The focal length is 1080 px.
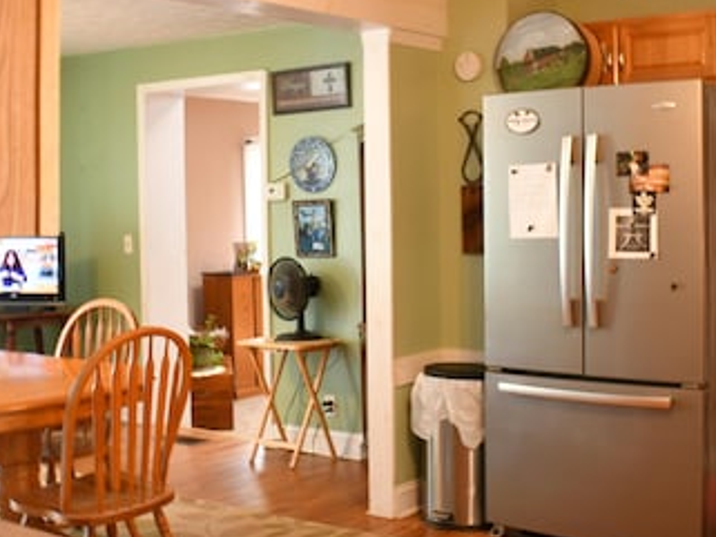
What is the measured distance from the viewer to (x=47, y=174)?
99cm

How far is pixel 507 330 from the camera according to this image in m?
4.35

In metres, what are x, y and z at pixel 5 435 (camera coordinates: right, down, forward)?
(-1.17, 0.56, 3.68)

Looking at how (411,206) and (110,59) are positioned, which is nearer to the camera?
(411,206)

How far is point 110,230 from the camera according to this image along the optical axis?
7.20 m

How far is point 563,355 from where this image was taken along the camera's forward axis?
4.19m

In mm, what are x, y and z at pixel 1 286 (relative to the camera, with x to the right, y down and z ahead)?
(-2259, 111, 6961)

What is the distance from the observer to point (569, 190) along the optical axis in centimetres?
413

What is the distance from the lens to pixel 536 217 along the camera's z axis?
4.26 metres

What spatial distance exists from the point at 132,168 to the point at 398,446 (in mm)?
3081

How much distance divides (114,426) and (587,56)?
242cm

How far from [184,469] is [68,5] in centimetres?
249

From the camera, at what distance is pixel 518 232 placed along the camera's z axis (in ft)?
14.2

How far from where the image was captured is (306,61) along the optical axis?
20.2 ft

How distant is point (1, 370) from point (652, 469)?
2498 millimetres

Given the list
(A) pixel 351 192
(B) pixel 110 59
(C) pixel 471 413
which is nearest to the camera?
(C) pixel 471 413

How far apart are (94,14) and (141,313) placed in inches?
80.4

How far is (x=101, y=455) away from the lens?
138 inches

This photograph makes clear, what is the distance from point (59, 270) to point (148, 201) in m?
0.70

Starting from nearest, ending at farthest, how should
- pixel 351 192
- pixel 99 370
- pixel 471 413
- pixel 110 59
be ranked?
pixel 99 370, pixel 471 413, pixel 351 192, pixel 110 59

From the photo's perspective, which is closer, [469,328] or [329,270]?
[469,328]

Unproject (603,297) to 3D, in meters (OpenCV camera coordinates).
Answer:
(0.93, 0.11, 4.07)
